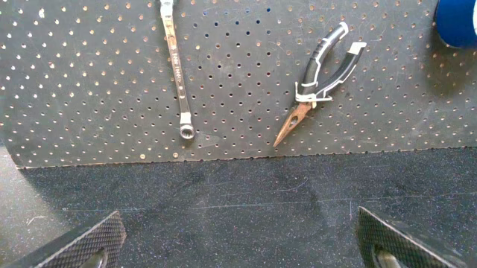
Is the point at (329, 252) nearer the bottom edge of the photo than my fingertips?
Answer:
yes
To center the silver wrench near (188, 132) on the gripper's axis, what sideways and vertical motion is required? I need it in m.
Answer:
left by 0.081m, down by 0.079m
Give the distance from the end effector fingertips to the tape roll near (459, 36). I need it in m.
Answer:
0.370m
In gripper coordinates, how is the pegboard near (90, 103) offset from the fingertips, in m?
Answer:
left by 0.219m, down by 0.039m, forward by 0.240m
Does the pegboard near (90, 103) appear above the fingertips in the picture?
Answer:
yes
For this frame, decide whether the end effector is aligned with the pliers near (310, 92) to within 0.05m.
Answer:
no
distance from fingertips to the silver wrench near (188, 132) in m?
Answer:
0.264m
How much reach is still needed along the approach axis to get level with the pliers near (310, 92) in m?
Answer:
0.225m
